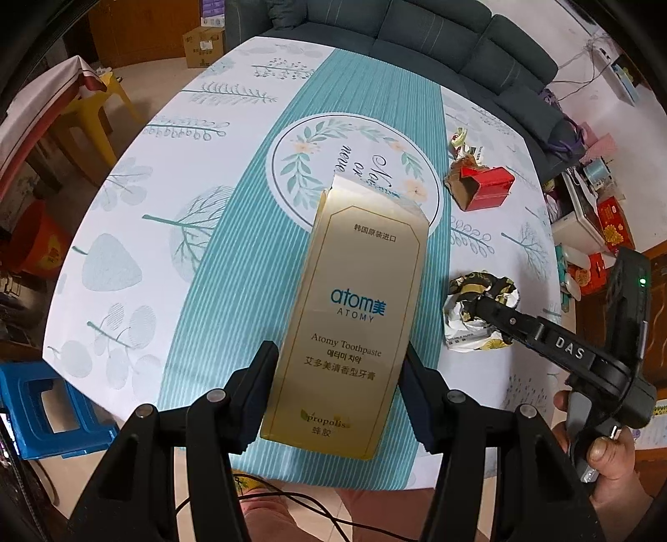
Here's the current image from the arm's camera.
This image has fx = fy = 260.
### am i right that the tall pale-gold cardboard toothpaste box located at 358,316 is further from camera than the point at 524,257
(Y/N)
N

